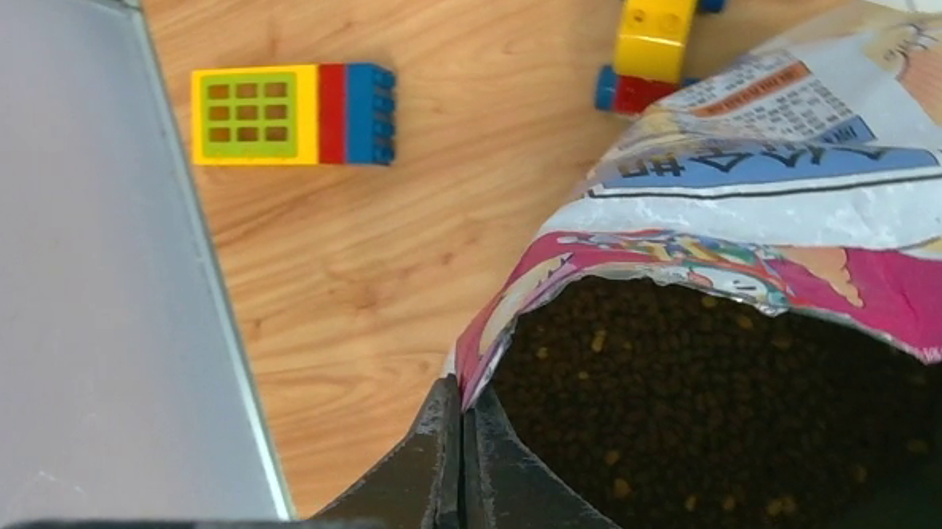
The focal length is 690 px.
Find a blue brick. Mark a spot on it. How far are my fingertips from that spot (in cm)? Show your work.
Where the fingertips would meet: at (463, 390), depth ≈ 14.9 cm
Blue brick: at (370, 121), depth ≈ 43.9 cm
Ahead = object depth - fingertip depth = 43.9 - 14.9 = 29.0 cm
Right of the fingertips ≈ -6.2 cm
Down from the fingertips ≈ -13.8 cm
Distance = sqrt(ahead^2 + right^2 + down^2) = sqrt(29.0^2 + (-6.2)^2 + (-13.8)^2) = 32.7 cm
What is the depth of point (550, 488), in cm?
8.9
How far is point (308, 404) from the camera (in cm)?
51.7
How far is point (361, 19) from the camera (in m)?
0.464
